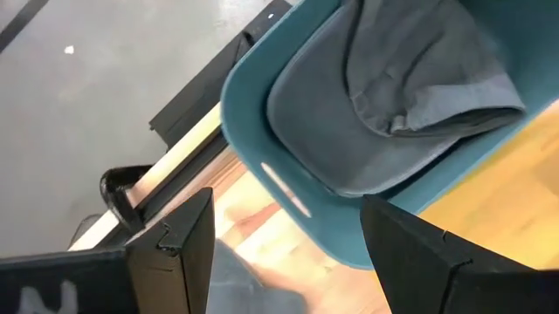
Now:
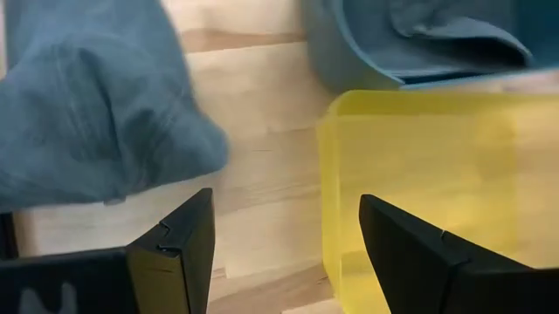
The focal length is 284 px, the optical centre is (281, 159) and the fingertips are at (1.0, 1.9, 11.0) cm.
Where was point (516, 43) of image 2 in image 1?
[499, 103]
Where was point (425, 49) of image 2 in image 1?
[415, 135]
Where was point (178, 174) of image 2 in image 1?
out of view
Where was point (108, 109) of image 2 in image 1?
out of view
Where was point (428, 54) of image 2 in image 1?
[420, 137]
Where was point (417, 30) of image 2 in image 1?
[395, 129]
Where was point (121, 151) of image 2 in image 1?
out of view
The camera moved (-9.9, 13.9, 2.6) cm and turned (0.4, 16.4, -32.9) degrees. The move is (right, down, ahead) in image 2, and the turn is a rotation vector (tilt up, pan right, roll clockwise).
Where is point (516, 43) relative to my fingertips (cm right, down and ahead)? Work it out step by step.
Same point in image 1: (499, 103)
Lens distortion: small
Corrected for the turn = (499, 103) rotated by (-0.4, -16.4, 32.9) degrees = (390, 201)
Disparity in y = 201 - 43 = 158 px
Pixels from centre = 201 - 159 = 42 px
Depth = (focal length × move down - pixels from centre × move ahead) / disparity = (284 × 13.9 - 42 × 2.6) / 158 = (3947.6 - 109.2) / 158 = 3838.4 / 158 = 24.3 cm
Right of the camera ≈ 20.4 cm
Down from the camera ≈ -10.1 cm
Offset = (right, down, depth) - fingertips = (20.4, -10.1, 24.3) - (1.0, 1.9, 11.0) = (19.4, -12.0, 13.3) cm
Between the fingers? no
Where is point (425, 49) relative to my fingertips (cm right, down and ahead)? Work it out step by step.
Same point in image 1: (415, 135)
Lens distortion: small
Corrected for the turn = (415, 135) rotated by (-0.4, -16.4, 32.9) degrees = (321, 187)
Disparity in y = 187 - 49 = 138 px
Pixels from centre = 187 - 159 = 28 px
Depth = (focal length × move down - pixels from centre × move ahead) / disparity = (284 × 13.9 - 28 × 2.6) / 138 = (3947.6 - 72.8) / 138 = 3874.8 / 138 = 28.1 cm
Right of the camera ≈ 14.4 cm
Down from the camera ≈ -11.0 cm
Offset = (right, down, depth) - fingertips = (14.4, -11.0, 28.1) - (1.0, 1.9, 11.0) = (13.4, -12.9, 17.1) cm
Between the fingers? no
